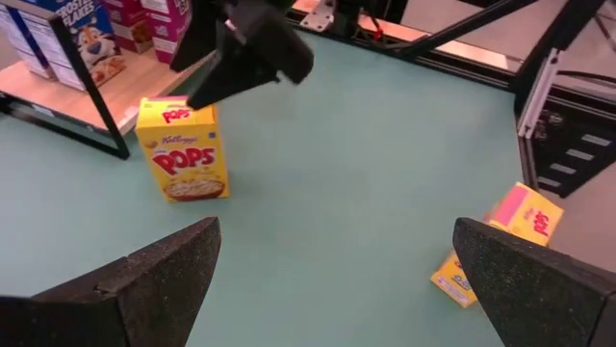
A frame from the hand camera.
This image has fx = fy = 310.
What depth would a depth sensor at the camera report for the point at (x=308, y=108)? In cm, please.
About 50.3cm.
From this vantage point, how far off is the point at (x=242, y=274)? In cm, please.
About 32.5cm.
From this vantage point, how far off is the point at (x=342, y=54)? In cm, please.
About 61.9cm.
